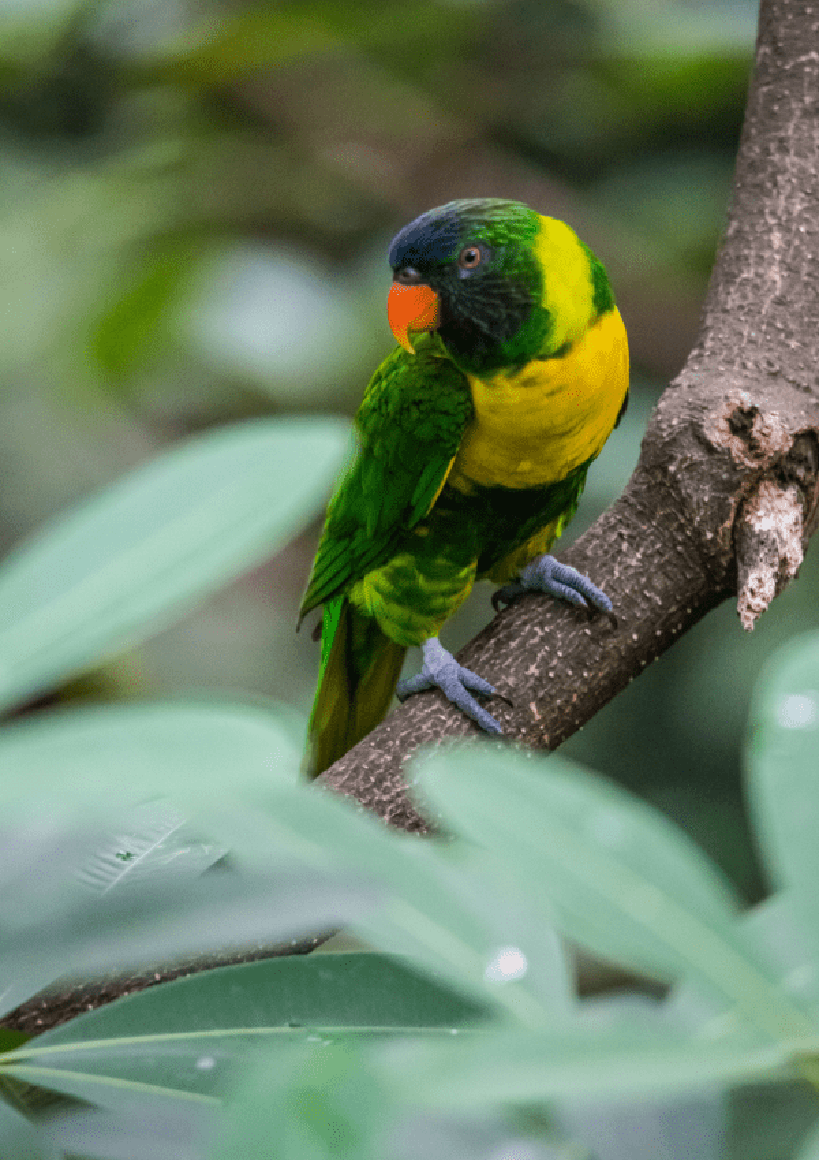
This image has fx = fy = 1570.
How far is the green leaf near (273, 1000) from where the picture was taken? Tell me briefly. Somewhere near 485 mm.
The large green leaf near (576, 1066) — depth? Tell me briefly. I'd estimate 389 mm.
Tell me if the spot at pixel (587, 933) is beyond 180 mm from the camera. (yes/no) Yes
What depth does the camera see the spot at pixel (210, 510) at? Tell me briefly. 451 mm.
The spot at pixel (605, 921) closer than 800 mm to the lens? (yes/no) Yes
